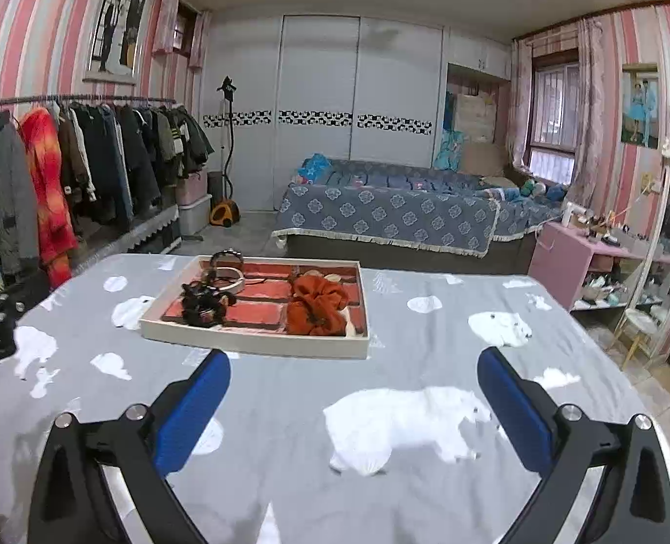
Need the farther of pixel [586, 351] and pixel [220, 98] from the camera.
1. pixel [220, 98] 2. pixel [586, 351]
1
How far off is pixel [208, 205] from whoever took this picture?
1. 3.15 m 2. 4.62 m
1
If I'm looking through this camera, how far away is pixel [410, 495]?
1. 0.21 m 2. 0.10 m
1
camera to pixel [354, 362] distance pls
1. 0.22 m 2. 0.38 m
2
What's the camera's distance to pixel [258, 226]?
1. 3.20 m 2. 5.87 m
1
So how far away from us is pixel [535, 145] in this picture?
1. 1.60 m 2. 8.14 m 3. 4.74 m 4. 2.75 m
4
